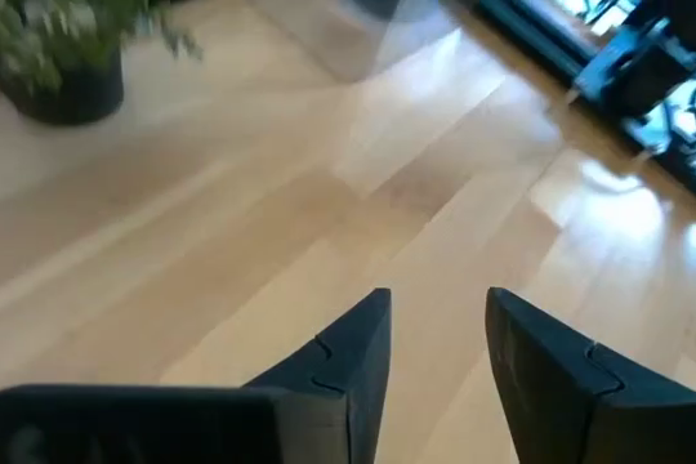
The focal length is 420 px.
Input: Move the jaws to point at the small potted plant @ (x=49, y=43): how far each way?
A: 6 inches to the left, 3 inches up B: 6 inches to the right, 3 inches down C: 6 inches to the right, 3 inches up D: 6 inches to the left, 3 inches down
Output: A
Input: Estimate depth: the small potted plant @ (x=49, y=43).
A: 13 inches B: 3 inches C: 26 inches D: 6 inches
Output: D
